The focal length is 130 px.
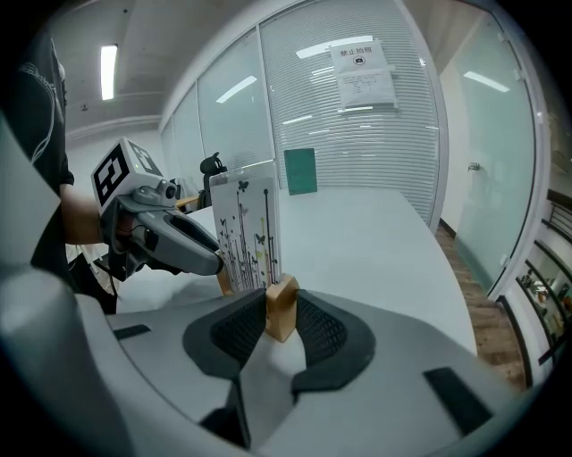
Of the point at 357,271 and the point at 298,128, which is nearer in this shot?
the point at 357,271

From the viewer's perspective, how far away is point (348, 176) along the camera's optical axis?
31.23 inches

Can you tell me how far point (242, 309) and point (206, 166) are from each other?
4.842ft

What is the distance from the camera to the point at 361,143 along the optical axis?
2.189 ft

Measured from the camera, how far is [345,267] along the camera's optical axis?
0.645ft

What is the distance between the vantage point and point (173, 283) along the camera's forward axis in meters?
0.207

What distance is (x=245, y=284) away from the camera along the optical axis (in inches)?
4.75

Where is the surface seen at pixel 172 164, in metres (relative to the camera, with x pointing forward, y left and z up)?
(2.284, 2.400, 1.345)

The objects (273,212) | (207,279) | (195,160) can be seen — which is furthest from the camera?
(195,160)

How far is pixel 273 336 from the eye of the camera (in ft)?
0.391

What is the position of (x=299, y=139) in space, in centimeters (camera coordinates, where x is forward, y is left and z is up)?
(86.4, -11.4, 62.2)

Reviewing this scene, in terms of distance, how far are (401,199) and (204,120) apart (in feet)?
6.957

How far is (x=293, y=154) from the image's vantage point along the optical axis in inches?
27.37

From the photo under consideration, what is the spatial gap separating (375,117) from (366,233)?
780 mm

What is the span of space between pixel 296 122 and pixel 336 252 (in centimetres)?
98.3

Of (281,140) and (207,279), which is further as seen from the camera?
(281,140)

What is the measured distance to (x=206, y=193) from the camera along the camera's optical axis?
3.676ft
